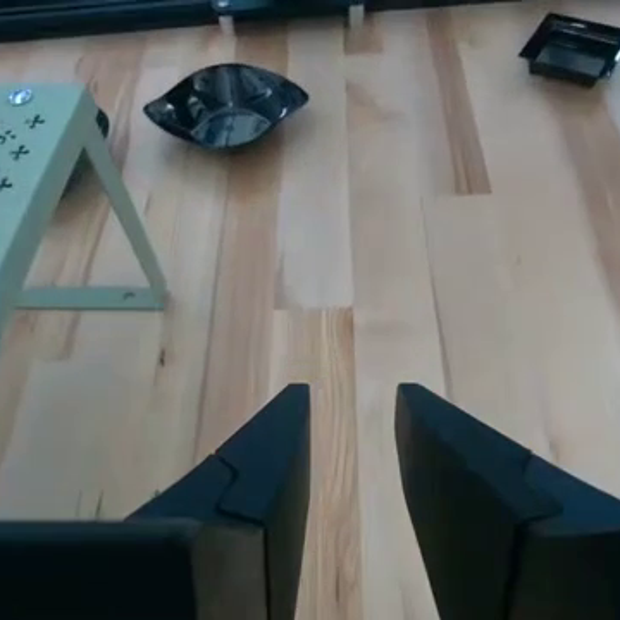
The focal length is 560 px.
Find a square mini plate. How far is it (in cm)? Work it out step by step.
Location: (574, 49)
Edge pixels: (531, 39), (618, 61)
Apparent size = √((618 - 531)² + (61 - 39)²) = 90 px
Actual size ≈ 6.1 cm
Distance from the camera = focal length × actual size / apparent size = 560 × 6.1 / 90 = 38.0 cm
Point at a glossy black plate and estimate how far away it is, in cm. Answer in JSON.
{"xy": [219, 111], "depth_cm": 37.8}
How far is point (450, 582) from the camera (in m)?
0.08
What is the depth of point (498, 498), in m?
0.06
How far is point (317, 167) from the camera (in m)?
0.37
